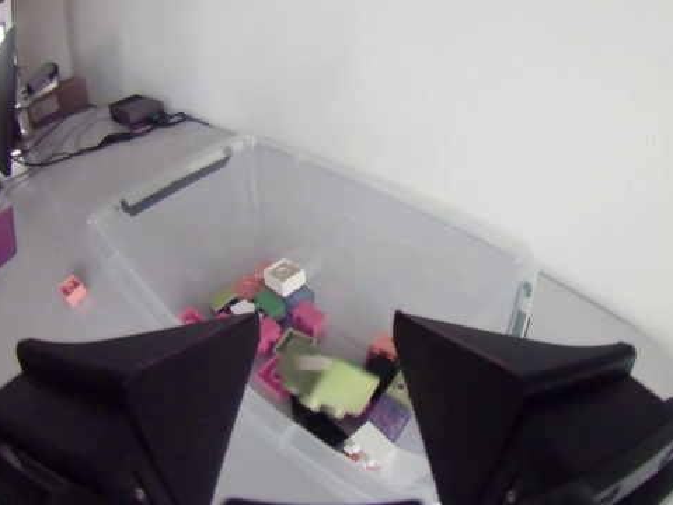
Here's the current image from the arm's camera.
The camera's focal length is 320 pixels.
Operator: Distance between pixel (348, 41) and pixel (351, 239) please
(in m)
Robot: ~0.353m
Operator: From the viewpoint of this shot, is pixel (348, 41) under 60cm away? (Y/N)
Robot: Y
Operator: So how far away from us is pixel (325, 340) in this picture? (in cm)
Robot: ~33.1cm
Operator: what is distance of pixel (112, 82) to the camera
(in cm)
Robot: ~101.5cm
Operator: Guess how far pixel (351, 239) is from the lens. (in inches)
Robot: ~11.0in
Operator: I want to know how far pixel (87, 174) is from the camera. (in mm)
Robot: ~555mm
